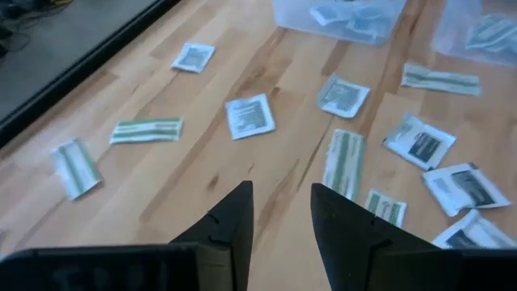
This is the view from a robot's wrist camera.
**Counting pixel columns from the left edge, does the green-and-white strip at (77, 172) sit in a lower-numbered column than the small white packet at (417, 141)?
[1] no
[2] yes**
[2]

**If the gripper moved left, as seen from its wrist camera, would that carry it toward the green strip at (342, 158)?
[1] yes
[2] no**
[2]

**If the arm must grab whichever item is horizontally nearer the left edge of the image, which does it take, the small white packet at (417, 141) or the green-and-white strip at (77, 172)?
[1] the green-and-white strip
[2] the small white packet**
[1]

**Is the claim 'the green strip at (342, 158) is not on the left side of the photo' correct?
[1] no
[2] yes**
[2]

